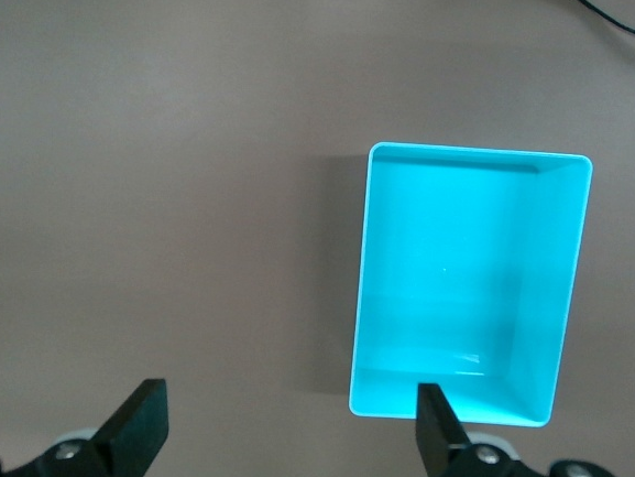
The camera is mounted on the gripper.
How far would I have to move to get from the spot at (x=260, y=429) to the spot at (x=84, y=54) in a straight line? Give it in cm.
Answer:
56.2 centimetres
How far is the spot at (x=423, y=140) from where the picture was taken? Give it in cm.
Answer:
54.4 centimetres
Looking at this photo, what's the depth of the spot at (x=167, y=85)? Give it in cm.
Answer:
54.2 centimetres
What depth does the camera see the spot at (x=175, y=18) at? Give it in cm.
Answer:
52.7 centimetres
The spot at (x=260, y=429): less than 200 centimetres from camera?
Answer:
yes
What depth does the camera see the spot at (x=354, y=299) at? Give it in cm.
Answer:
58.5 centimetres
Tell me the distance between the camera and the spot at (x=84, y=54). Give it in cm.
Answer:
53.9 centimetres
